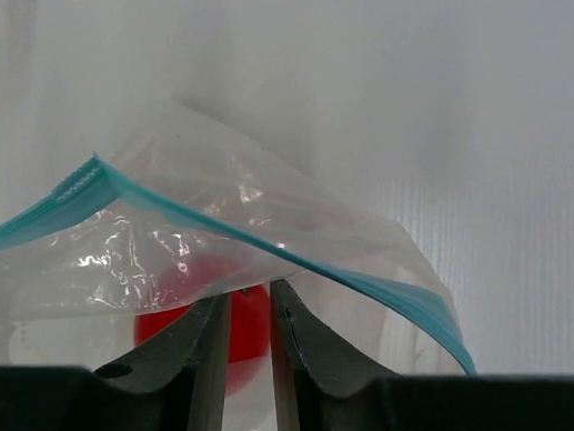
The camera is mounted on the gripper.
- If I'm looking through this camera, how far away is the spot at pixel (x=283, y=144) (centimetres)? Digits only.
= 28.6
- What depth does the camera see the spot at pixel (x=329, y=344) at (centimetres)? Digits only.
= 9.0
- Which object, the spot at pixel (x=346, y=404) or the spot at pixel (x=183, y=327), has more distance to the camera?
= spot at pixel (x=183, y=327)
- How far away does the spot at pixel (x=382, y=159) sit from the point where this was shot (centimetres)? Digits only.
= 28.2
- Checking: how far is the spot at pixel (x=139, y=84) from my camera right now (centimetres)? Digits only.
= 29.0
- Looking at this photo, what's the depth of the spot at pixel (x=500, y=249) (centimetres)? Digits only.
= 27.9
